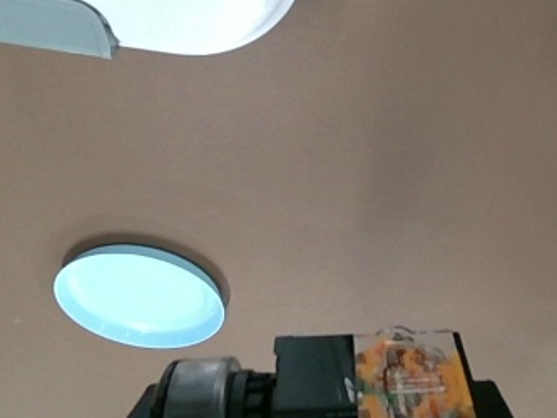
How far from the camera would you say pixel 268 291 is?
74.0cm

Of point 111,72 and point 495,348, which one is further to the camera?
point 495,348

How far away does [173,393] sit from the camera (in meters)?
0.14

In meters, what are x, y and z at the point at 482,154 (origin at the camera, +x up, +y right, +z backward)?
(0.047, 0.179, -0.550)

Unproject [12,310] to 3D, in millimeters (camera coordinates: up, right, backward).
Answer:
(-119, -312, -821)

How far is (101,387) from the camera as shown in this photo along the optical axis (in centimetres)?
95.7

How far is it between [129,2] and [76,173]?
1.145 ft

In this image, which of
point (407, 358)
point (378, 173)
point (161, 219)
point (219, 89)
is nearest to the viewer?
point (407, 358)

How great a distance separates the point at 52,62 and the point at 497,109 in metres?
0.36

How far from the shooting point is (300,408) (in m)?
0.13

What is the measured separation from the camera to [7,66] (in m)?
0.54

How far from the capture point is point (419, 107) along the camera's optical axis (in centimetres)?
52.0

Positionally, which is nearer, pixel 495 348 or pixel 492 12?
pixel 492 12

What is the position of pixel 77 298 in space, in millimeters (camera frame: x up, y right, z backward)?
(-101, -225, -778)

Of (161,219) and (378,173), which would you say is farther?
(161,219)

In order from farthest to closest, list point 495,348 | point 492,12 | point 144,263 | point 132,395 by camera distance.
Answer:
point 132,395, point 495,348, point 144,263, point 492,12

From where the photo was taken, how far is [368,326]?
77.5 cm

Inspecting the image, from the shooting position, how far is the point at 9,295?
796 millimetres

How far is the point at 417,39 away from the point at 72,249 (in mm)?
437

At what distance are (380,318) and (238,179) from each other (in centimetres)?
26.7

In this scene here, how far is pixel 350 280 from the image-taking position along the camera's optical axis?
0.71 m

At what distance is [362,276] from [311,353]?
563 millimetres

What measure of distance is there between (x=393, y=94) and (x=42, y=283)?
0.47 metres
